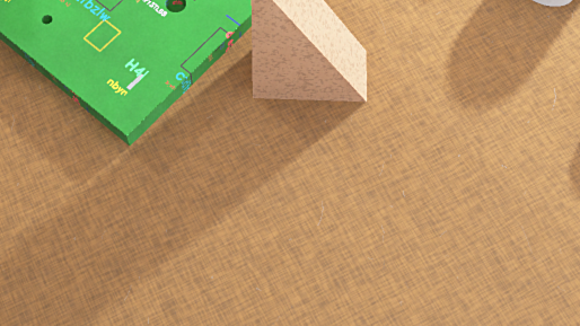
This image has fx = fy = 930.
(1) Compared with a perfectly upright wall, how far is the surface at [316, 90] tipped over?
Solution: 0°
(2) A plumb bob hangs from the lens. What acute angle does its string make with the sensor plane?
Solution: 66°
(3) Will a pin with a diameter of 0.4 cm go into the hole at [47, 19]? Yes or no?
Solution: yes
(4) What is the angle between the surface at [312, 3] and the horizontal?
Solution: 61°
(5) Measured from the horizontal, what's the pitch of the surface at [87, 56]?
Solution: 0°
